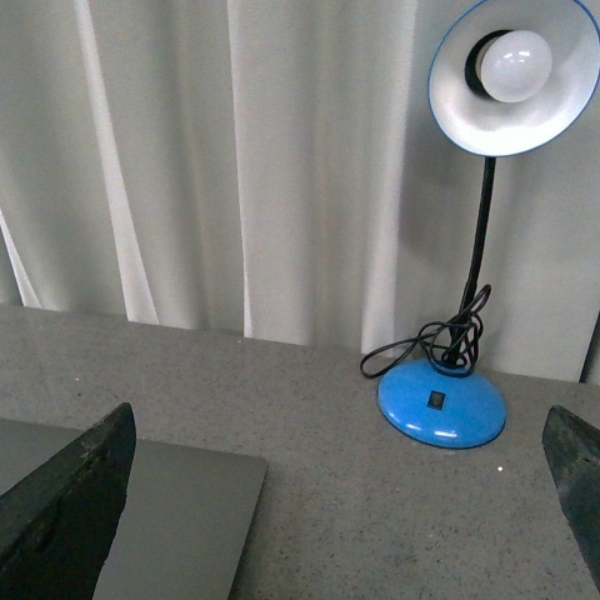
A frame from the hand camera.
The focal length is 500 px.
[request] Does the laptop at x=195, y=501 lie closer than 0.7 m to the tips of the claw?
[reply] Yes
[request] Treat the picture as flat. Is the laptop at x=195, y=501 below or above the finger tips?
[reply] Below
